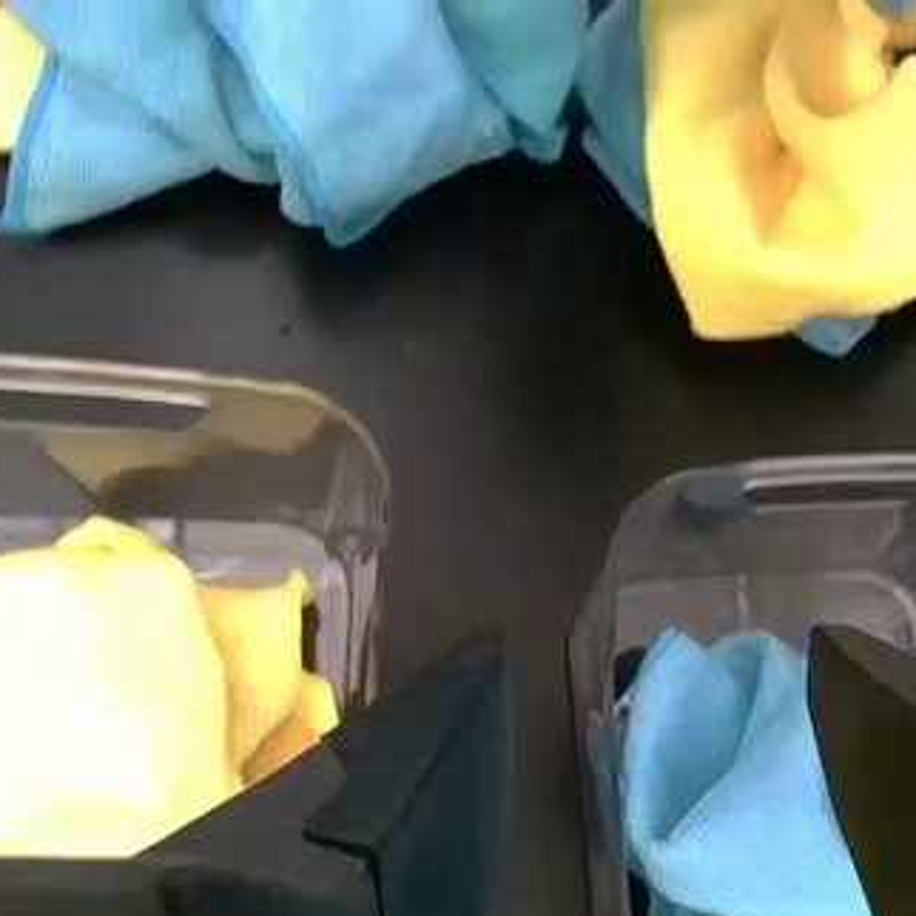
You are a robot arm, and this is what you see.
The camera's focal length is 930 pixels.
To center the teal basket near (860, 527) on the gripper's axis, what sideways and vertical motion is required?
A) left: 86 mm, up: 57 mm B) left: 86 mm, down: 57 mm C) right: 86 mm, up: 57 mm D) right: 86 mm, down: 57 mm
D

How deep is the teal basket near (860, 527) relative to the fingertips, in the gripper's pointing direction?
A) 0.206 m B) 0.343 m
A

